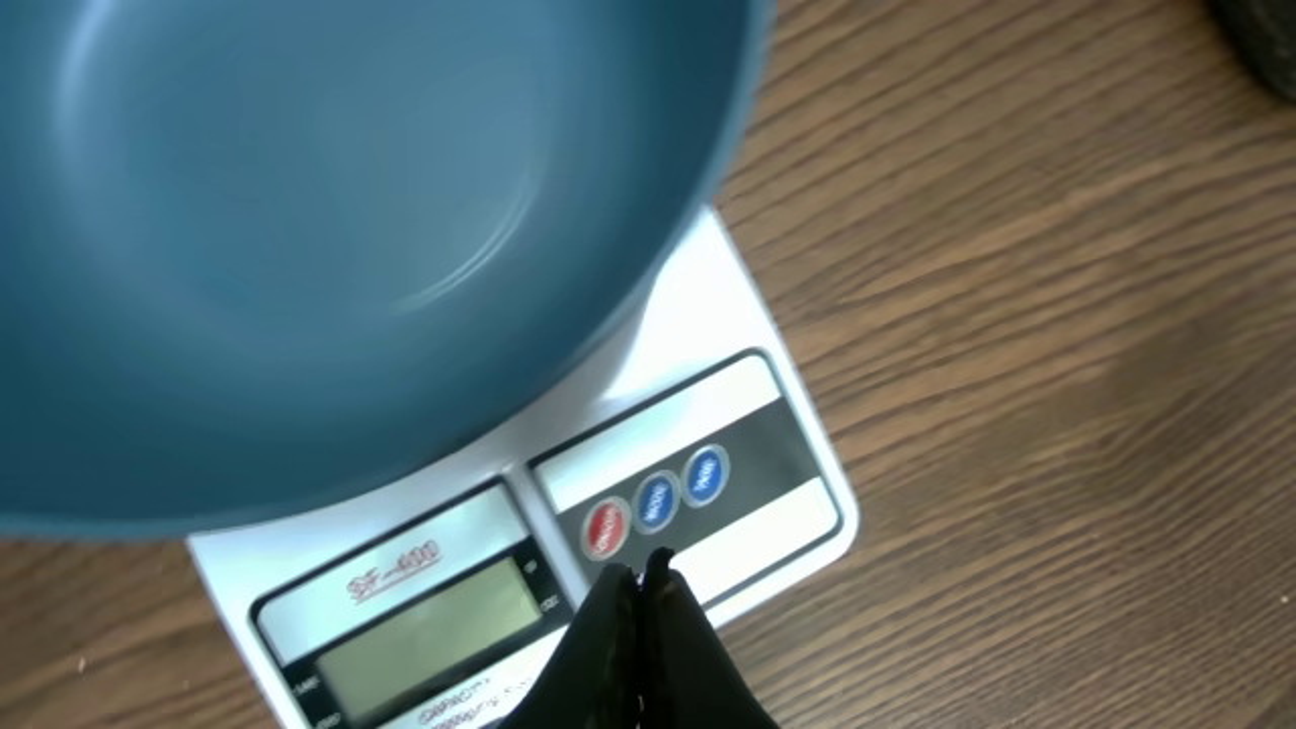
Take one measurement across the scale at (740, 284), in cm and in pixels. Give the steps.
Actual span ≈ 15.2 cm
Edges: (258, 683), (795, 369)
Apparent span = √((795 - 258)² + (683 - 369)²) = 622 px
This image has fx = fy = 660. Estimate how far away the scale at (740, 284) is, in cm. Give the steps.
Depth = focal length · actual span / apparent span = 660 · 15.2 / 622 = 16.1 cm
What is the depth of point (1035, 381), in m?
0.20
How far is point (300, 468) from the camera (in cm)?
10.0
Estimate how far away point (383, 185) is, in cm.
15.0
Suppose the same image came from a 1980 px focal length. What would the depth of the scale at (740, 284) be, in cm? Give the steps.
Depth = focal length · actual span / apparent span = 1980 · 15.2 / 622 = 48.4 cm
